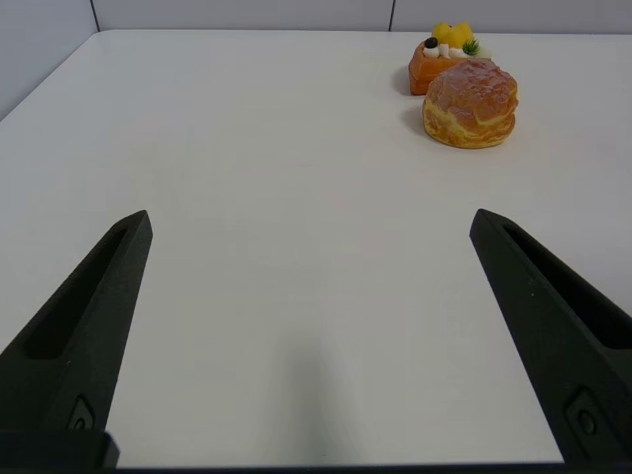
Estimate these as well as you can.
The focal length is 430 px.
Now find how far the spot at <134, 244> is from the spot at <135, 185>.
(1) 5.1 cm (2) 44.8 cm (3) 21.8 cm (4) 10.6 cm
3

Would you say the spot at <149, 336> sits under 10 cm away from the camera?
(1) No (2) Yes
1

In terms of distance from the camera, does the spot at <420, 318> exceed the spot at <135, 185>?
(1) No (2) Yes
1

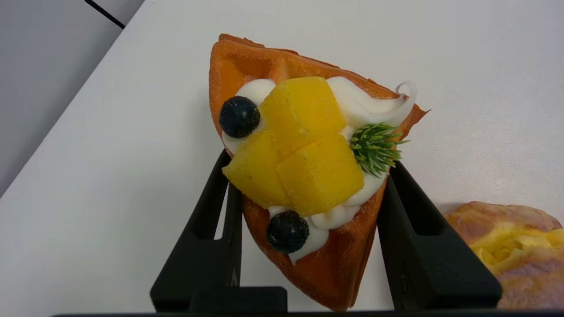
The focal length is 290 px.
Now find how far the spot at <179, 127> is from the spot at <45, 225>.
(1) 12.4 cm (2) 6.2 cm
1

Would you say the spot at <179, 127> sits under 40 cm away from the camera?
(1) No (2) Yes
2

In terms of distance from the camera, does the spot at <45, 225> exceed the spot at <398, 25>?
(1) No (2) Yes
2

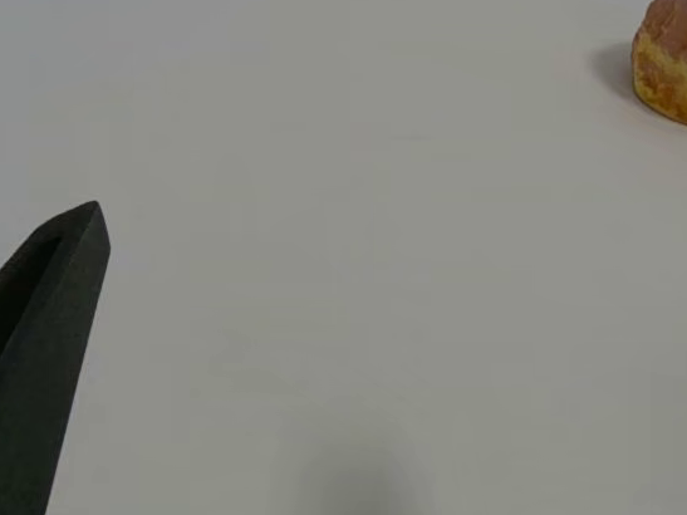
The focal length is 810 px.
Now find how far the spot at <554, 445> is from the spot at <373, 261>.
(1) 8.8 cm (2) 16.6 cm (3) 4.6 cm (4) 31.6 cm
1

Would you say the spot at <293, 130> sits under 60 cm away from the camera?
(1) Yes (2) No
1

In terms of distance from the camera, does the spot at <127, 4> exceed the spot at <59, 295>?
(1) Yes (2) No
1

